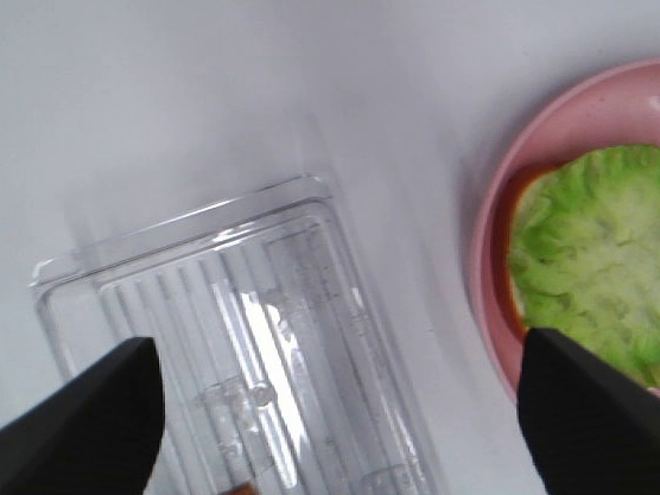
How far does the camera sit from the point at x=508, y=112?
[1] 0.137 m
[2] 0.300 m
2
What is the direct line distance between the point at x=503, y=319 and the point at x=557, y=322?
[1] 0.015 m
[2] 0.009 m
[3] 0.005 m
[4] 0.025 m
4
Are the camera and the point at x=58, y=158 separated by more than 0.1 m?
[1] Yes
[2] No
1
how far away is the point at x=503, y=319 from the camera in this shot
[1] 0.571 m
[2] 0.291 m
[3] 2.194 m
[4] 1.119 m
2
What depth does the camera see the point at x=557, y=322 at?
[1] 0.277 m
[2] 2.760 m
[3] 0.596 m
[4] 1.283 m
1
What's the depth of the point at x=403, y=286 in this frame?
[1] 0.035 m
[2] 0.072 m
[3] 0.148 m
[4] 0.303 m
4
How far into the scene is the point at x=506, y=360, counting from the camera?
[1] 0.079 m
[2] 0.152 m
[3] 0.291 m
3
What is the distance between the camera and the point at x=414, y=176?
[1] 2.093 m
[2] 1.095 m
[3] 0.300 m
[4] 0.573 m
3
